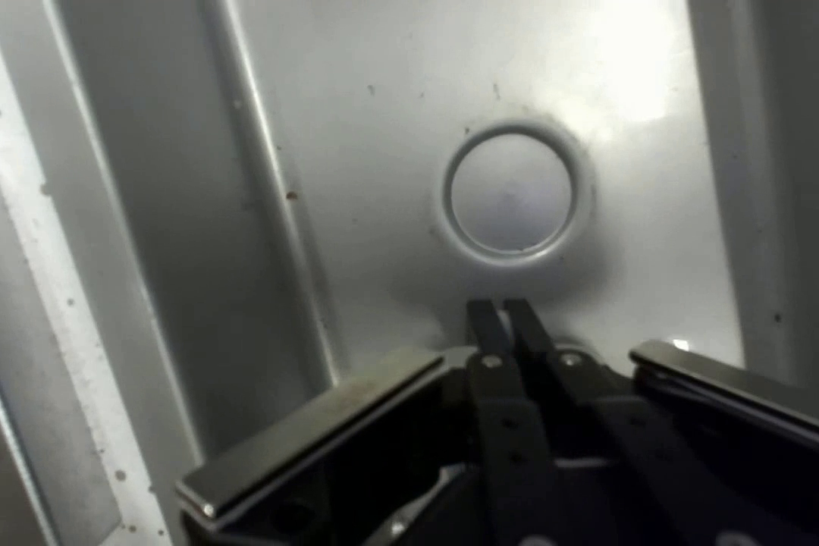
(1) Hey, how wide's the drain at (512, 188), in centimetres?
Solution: 3.8 centimetres
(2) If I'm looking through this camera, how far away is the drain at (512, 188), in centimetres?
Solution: 17.4 centimetres
